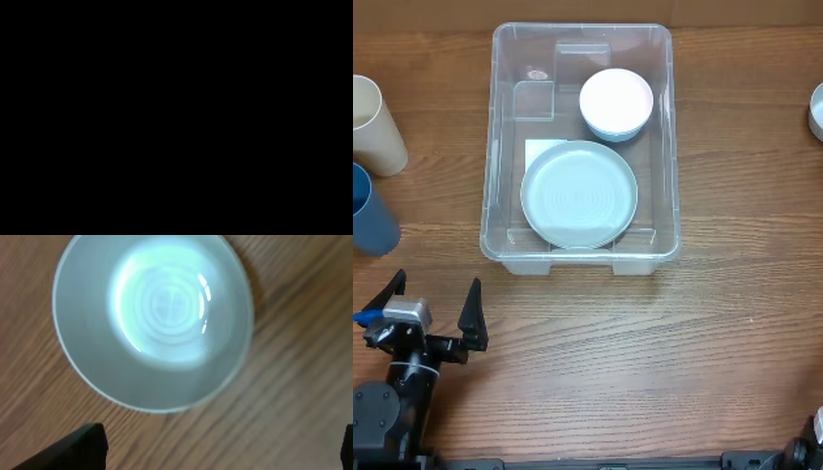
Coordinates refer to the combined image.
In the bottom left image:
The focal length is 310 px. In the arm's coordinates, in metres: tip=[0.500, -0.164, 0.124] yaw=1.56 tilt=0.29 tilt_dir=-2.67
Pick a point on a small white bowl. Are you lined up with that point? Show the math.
Small white bowl: at (153, 308)
Spot straight below the gripper: (243, 350)
Offset right in the image ≈ -0.066 m
Offset up in the image ≈ 0.025 m
Image right, in the arm's axes = (cos(yaw), sin(yaw)) = (cos(1.56), sin(1.56)) = (0.011, 1.000)
Image up, in the arm's axes = (-sin(yaw), cos(yaw)) = (-1.000, 0.011)
Move = offset right × image right + offset up × image up = -0.066 × (0.011, 1.000) + 0.025 × (-1.000, 0.011) = (-0.026, -0.066) m
New position = tip + move = (0.500, -0.164) + (-0.026, -0.066) = (0.474, -0.230) m
Length of the move = √((-0.026)² + (-0.066)²) = 0.071 m
Lined up (within 0.02 m)? 0.071 ≥ 0.02, so no
